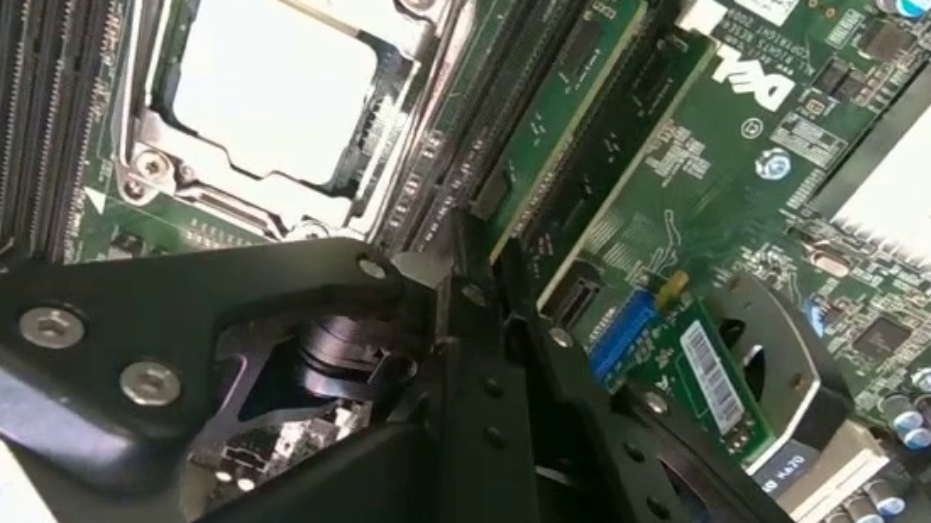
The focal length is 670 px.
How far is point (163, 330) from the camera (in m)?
0.082
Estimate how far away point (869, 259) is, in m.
0.180
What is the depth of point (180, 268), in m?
0.093
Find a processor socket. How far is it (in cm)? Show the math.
Position in the image: (307, 34)
Edge pixels: (149, 43), (445, 92)
Span in the image = √((445 − 149)² + (92 − 43)²) = 300 px
True span ≈ 7.2 cm
Depth = focal length × true span ÷ span in the image = 670 × 7.2 ÷ 300 = 16.1 cm
